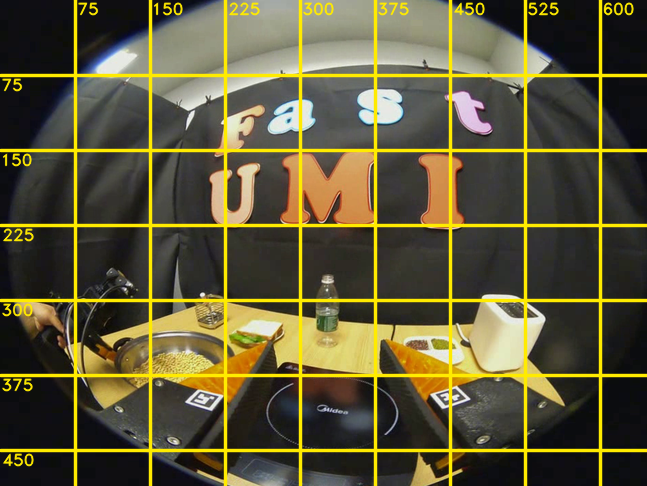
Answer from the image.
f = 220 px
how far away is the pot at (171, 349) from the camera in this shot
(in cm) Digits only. 38.6
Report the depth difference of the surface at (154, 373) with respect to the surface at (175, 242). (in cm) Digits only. -66.6
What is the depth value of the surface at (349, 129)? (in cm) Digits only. 71.1
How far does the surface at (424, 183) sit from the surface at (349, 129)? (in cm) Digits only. 33.7
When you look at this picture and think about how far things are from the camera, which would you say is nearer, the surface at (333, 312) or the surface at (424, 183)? surface at (333, 312)
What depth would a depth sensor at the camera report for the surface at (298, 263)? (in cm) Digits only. 80.8
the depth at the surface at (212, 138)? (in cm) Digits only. 88.8
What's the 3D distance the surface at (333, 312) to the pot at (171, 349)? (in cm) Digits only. 42.0
